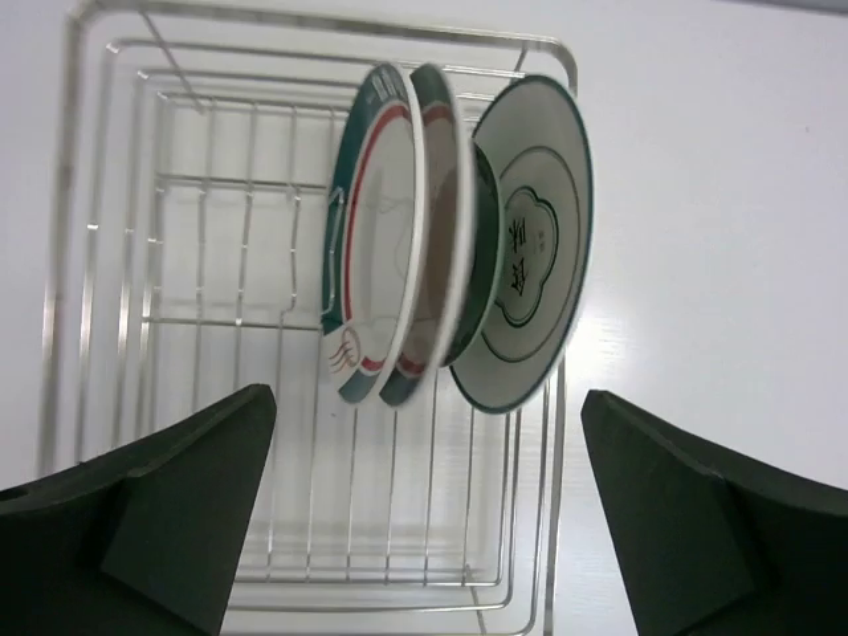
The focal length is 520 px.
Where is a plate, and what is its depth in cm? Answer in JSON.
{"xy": [531, 131], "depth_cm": 30.2}
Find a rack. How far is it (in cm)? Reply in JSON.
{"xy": [411, 520], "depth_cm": 42.1}
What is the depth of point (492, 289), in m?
0.286
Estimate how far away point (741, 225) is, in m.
0.449
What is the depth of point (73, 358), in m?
0.402
